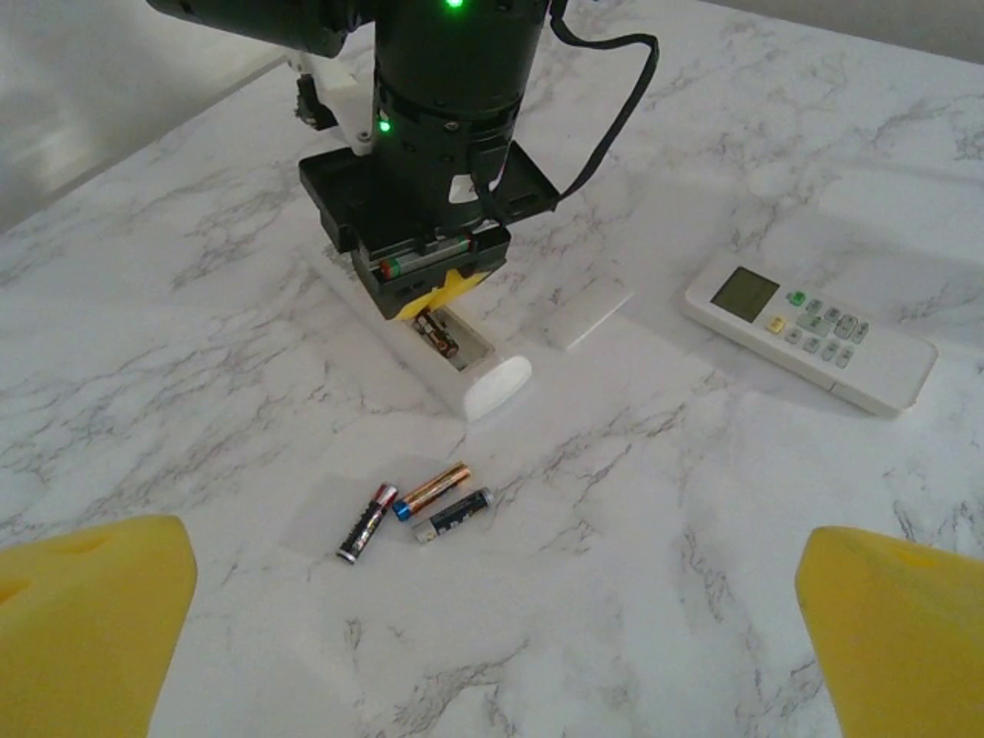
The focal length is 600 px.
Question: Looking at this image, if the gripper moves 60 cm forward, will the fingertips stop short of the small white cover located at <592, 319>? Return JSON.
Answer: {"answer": false}

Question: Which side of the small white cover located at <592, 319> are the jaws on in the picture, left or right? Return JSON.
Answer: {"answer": "left"}

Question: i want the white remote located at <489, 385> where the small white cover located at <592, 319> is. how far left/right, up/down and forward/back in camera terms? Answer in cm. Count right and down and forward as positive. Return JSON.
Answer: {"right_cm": 6.2, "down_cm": -3.9, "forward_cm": 3.9}

